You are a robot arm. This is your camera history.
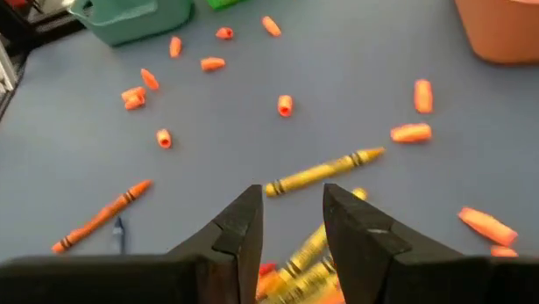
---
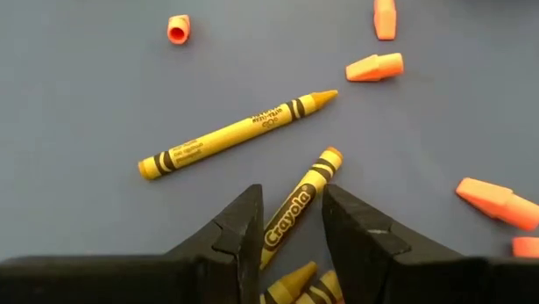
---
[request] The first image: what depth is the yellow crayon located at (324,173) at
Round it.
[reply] About 0.21 m.
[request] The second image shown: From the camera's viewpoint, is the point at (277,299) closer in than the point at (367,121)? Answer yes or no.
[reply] Yes.
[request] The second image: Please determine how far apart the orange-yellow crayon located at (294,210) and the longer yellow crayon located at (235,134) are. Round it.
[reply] About 0.04 m.
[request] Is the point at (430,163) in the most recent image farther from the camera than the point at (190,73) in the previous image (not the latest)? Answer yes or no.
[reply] No.
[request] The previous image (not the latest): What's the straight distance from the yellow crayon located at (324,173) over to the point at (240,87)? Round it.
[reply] About 0.13 m.
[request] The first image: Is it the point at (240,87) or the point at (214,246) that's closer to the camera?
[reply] The point at (214,246).
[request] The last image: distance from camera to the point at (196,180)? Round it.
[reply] About 0.12 m.
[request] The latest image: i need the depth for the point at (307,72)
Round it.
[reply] About 0.14 m.
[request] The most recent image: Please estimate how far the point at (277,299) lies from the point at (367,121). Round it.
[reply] About 0.08 m.
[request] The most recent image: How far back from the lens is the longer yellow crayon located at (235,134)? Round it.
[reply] About 0.12 m.
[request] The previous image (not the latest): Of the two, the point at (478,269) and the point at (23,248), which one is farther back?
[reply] The point at (23,248).
